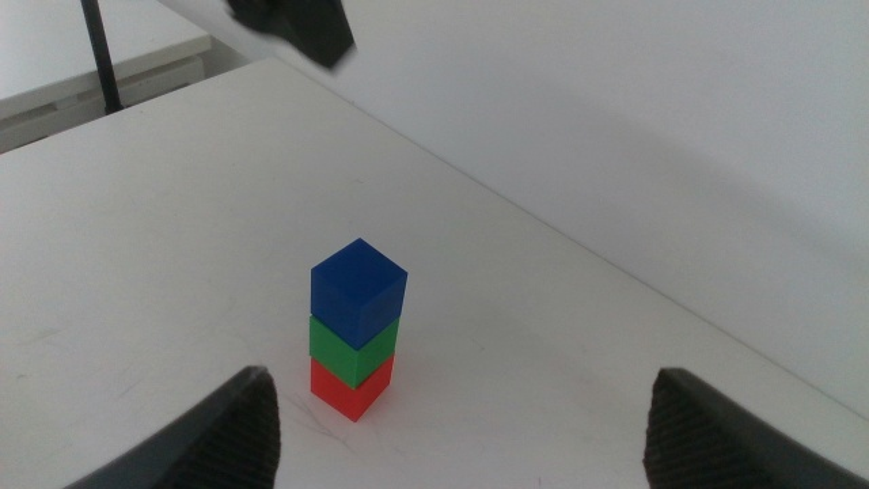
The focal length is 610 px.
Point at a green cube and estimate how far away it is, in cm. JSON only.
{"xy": [348, 361], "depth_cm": 46.7}
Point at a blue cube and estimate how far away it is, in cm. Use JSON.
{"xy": [357, 280], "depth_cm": 43.0}
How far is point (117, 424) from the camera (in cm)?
49.2
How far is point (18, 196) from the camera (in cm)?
64.3
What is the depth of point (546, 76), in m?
0.64
